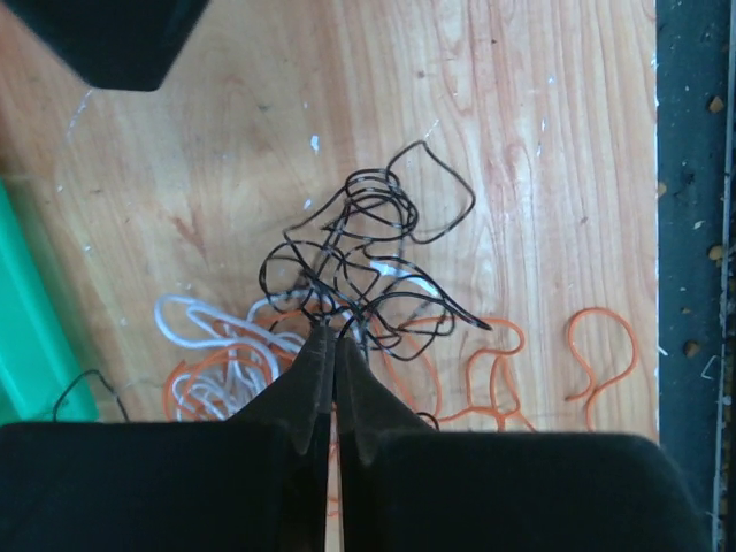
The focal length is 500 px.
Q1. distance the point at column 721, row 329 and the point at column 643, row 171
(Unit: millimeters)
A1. In the real scene, the point at column 721, row 329 and the point at column 643, row 171 are separated by 97 mm, point to point.

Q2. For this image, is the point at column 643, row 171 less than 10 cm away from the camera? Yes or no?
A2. No

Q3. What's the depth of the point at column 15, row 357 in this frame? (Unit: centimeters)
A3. The distance from the camera to the point at column 15, row 357 is 19.9 cm.

